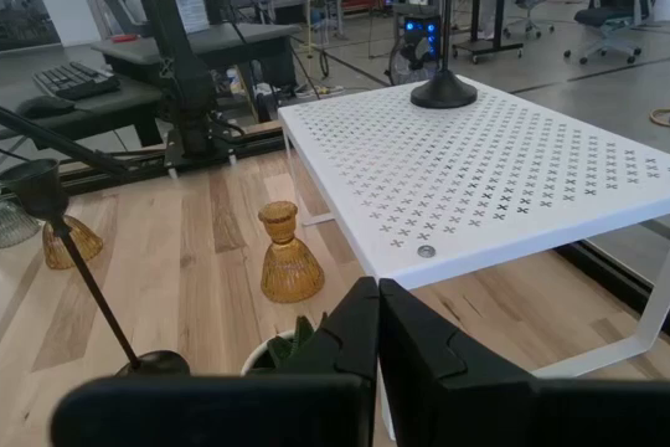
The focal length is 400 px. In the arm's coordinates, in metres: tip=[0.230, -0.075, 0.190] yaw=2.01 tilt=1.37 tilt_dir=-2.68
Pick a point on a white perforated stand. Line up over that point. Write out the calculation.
White perforated stand: at (467, 186)
Going straight down, the gripper lands: below the image
Gap right in the image ≈ 0.067 m
Gap up in the image ≈ 0.152 m
Image right, in the arm's axes = (cos(yaw), sin(yaw)) = (cos(2.01), sin(2.01)) = (-0.425, 0.905)
Image up, in the arm's axes = (-sin(yaw), cos(yaw)) = (-0.905, -0.425)
Move = gap right * image right + gap up * image up = 0.067 * (-0.425, 0.905) + 0.152 * (-0.905, -0.425) = (-0.166, -0.004) m
Target = tip + move = (0.230, -0.075) + (-0.166, -0.004) = (0.064, -0.079) m
Distance to move = sqrt((-0.166)^2 + (-0.004)^2) = 0.166 m
Lined up before moving (within 0.02 m)? 0.166 >= 0.02, so no
